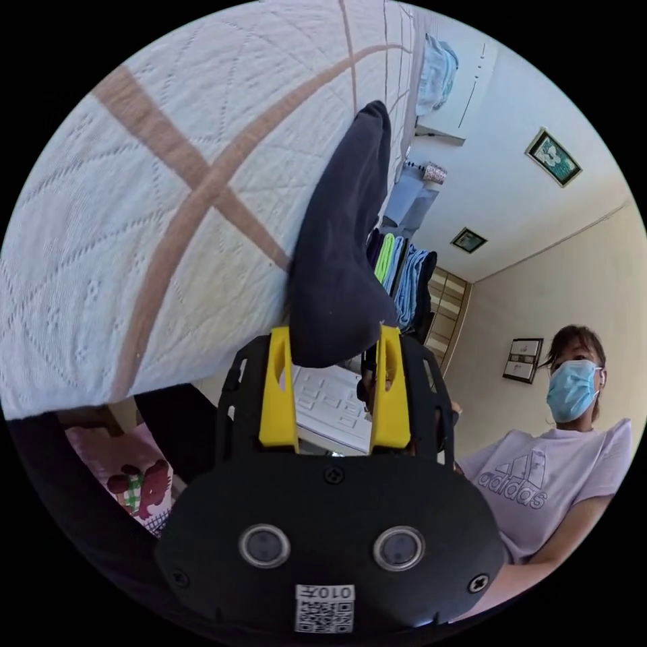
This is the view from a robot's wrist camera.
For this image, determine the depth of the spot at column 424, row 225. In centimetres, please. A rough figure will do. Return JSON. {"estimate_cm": 224}
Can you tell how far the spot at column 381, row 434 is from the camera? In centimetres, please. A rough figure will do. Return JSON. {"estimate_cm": 6}
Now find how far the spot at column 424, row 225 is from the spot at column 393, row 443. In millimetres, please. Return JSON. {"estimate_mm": 2992}
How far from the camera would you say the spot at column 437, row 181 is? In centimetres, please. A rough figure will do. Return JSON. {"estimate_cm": 126}
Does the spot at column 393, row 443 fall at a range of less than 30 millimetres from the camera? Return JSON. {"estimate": false}
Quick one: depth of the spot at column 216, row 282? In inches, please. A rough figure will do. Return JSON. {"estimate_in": 3}
